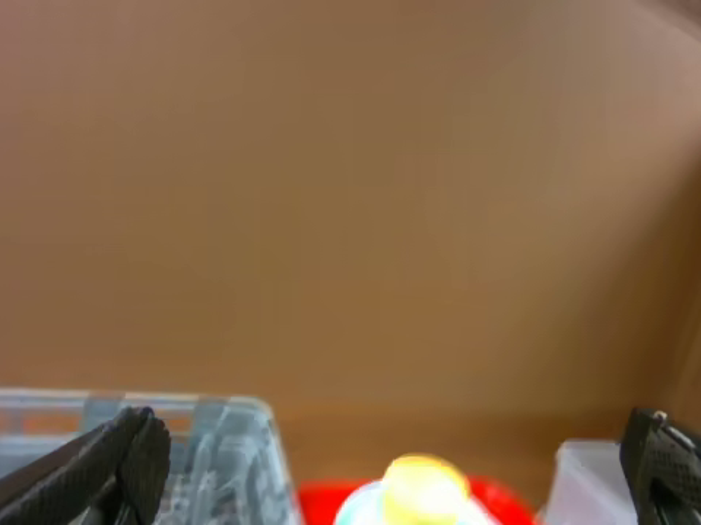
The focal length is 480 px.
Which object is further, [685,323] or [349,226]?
[685,323]

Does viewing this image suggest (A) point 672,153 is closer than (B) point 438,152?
No

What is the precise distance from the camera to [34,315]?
0.588 m

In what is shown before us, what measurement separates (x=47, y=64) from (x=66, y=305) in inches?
10.61

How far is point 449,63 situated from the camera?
0.643 metres

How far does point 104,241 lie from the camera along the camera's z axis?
58.9 cm

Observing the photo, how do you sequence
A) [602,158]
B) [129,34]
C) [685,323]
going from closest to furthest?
[129,34]
[602,158]
[685,323]

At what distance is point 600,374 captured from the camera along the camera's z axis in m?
0.875

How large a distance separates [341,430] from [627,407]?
64.2cm

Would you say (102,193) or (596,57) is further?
(596,57)

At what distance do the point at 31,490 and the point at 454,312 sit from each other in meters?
0.714

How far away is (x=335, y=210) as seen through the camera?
0.654 m

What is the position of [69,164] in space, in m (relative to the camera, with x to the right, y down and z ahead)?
(-0.313, -0.111, 0.559)

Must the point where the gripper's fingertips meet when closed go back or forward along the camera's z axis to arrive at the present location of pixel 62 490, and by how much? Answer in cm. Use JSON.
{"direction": "back", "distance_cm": 2.4}

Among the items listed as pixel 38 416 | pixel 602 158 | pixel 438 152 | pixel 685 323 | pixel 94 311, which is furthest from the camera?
pixel 685 323

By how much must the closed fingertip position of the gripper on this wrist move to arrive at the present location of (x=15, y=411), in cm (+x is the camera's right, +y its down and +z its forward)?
(-29.2, 9.4, 33.3)

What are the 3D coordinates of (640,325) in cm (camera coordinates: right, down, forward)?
(56.6, 12.4, 87.2)

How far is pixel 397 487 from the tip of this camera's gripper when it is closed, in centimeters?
36.2

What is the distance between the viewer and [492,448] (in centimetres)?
69.1

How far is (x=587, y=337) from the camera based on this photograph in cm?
84.1

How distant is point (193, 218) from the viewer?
1.996ft

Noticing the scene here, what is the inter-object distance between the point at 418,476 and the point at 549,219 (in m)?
0.493

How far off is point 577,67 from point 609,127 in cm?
11.7

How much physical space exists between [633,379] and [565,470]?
0.511 m

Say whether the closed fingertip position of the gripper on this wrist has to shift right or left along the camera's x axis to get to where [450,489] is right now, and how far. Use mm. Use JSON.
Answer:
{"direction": "right", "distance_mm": 84}

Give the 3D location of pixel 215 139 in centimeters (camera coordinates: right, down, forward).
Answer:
(-16.2, -15.0, 59.2)

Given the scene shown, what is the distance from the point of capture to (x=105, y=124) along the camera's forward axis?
559 mm
